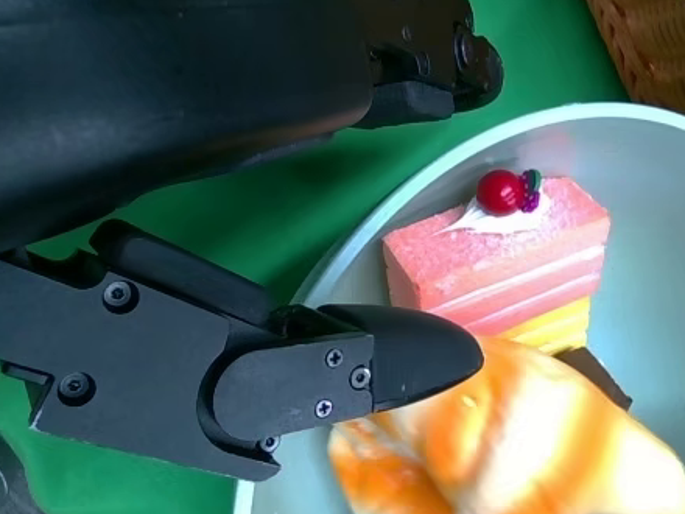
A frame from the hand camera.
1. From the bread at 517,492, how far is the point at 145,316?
approximately 3.8 in
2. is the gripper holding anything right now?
Nothing is held between the fingers, though one fingertip overlaps the food in view and I can't tell if it's touching.
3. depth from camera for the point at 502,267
approximately 6.7 in
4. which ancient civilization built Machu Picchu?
The Inca built Machu Picchu in the 15th century.
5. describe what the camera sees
A black gripper is over a pale bowl holding a pink slice of toy cake and a shiny golden-brown bread-like item, on a green surface with a bit of wicker in the corner.
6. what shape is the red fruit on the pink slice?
Round, like a ball
